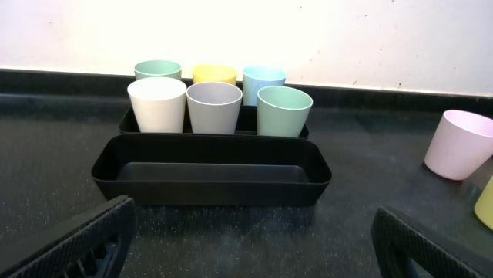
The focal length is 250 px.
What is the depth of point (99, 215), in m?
0.085
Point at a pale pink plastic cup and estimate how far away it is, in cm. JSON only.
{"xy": [461, 146], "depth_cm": 35.0}
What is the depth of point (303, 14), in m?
0.477
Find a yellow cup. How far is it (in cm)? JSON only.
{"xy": [208, 72], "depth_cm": 45.9}
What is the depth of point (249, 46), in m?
0.502
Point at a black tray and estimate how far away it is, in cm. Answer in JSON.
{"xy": [170, 169], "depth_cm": 34.1}
